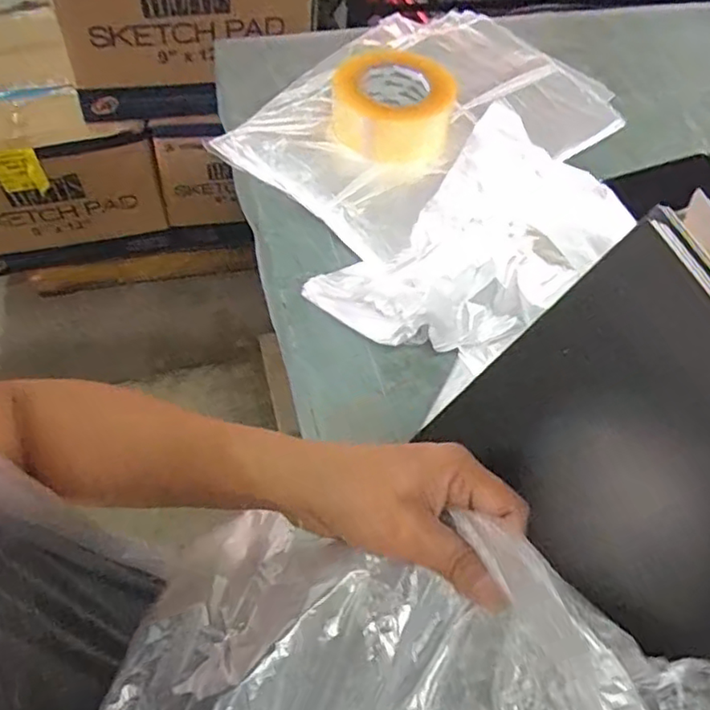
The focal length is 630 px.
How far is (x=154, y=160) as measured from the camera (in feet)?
5.174

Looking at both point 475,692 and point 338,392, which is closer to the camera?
point 475,692

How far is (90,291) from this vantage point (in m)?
1.869

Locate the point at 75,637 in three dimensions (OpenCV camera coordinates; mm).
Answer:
(-148, 150, 333)

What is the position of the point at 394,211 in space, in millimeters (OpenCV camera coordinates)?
(42, -151, 659)

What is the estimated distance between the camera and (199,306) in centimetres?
195.1

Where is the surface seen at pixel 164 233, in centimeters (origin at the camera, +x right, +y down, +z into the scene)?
(-53.2, -33.9, 175.2)

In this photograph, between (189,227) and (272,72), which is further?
(189,227)

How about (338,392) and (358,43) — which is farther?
(358,43)

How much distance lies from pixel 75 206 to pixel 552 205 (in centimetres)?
141.6

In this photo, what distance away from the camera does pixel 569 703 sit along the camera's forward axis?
0.240 metres

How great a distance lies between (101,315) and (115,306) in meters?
0.058

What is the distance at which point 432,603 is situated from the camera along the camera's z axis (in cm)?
29.5

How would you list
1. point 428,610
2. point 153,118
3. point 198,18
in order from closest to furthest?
1. point 428,610
2. point 198,18
3. point 153,118

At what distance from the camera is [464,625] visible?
28.1 centimetres

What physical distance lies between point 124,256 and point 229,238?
30.5 centimetres

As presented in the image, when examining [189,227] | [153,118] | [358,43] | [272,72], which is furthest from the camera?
[189,227]

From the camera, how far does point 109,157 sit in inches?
60.62

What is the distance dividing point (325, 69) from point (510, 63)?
248 millimetres

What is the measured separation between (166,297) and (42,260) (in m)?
0.353

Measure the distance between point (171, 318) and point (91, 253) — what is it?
0.316 meters

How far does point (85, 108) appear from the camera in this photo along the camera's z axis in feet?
4.965

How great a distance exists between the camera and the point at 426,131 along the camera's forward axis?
70.6 cm
